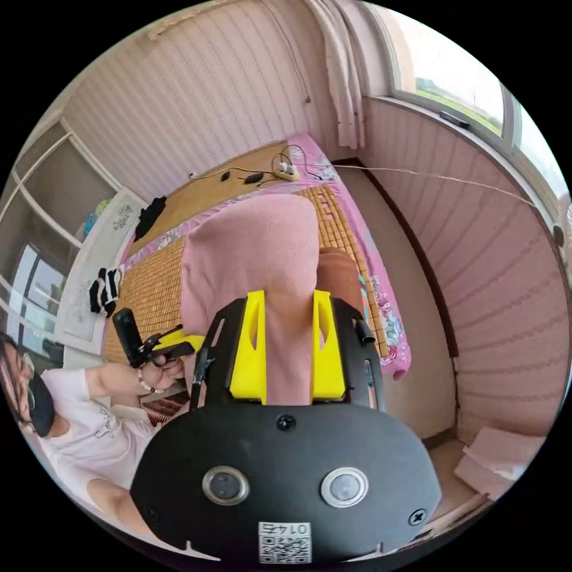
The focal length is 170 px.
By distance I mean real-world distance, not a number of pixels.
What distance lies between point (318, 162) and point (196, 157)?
1.394 meters

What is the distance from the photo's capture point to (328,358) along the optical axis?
0.071 meters

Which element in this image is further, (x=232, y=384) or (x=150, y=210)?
(x=150, y=210)

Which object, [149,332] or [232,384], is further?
[149,332]

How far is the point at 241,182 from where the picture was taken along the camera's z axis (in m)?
1.052

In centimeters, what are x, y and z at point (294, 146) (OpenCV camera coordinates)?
(6.1, -121.7, 108.5)

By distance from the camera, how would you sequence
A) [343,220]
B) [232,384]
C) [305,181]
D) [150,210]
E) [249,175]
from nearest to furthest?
[232,384]
[343,220]
[305,181]
[249,175]
[150,210]

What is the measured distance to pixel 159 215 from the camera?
1.366 m

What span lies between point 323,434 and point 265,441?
0.059 ft

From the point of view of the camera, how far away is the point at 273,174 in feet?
3.169

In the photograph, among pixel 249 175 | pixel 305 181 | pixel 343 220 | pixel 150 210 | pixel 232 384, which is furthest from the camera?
pixel 150 210

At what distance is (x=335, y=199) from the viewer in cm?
71.5

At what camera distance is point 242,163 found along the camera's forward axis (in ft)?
4.016

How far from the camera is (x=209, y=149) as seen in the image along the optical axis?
1.256m

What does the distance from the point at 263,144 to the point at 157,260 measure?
1504 millimetres

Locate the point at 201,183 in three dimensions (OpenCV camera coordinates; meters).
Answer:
(-0.847, -1.060, 1.313)

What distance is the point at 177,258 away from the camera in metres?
0.896

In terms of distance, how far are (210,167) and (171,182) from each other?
542 mm

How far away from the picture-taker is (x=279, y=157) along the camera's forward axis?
3.520 ft

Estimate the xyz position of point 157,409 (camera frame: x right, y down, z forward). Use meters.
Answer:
(-0.686, 0.620, 0.589)

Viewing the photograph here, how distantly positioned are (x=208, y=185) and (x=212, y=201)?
0.386 metres

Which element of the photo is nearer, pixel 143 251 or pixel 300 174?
pixel 300 174

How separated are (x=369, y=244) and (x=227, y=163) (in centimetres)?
164.0
